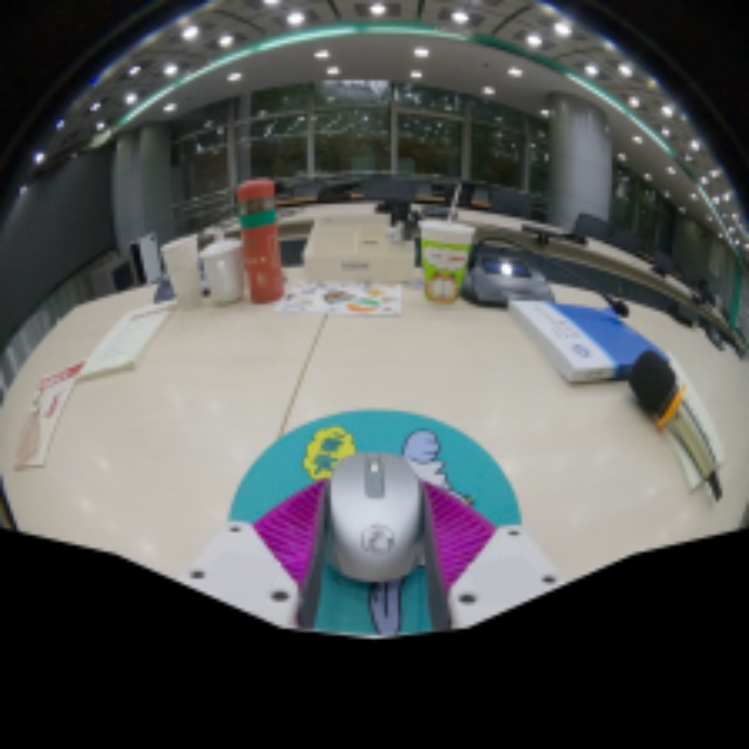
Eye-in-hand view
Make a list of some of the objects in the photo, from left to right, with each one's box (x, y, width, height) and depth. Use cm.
1. white paper cup: [160, 234, 41, 74], 43.3 cm
2. white paper cup: [201, 241, 43, 63], 43.2 cm
3. teal mouse pad: [231, 411, 291, 224], 23.9 cm
4. red thermos bottle: [237, 177, 47, 127], 38.5 cm
5. sticker sheet: [274, 281, 127, 37], 51.0 cm
6. white paper cup: [421, 221, 54, 83], 40.1 cm
7. black and gray device: [461, 241, 94, 67], 49.7 cm
8. blue and white box: [508, 301, 161, 80], 34.7 cm

